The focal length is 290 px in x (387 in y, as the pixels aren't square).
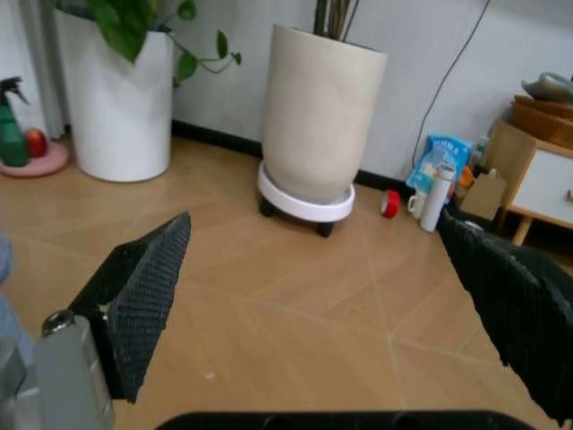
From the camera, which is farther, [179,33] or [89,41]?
[179,33]

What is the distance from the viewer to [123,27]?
86.0cm

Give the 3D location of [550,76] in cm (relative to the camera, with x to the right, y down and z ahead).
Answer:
(105.1, -41.6, 114.0)

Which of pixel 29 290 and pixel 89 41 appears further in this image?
pixel 89 41

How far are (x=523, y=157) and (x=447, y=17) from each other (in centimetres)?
56.0

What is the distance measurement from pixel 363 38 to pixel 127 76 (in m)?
1.012

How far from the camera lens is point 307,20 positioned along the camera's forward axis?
4.435 feet

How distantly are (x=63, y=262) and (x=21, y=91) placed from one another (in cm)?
60.9

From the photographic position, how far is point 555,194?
1.165 meters

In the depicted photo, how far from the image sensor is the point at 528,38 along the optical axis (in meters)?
1.289

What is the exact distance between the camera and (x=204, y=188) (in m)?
1.217

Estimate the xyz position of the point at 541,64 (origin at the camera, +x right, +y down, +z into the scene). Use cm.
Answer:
(117.3, -52.1, 131.5)

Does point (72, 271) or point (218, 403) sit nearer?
point (218, 403)

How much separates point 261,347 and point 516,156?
122.4cm

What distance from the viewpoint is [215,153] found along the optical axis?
1495 mm

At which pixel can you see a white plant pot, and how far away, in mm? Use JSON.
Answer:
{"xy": [318, 116], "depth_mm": 941}

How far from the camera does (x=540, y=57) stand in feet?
4.289

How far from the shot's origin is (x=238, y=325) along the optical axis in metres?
0.745
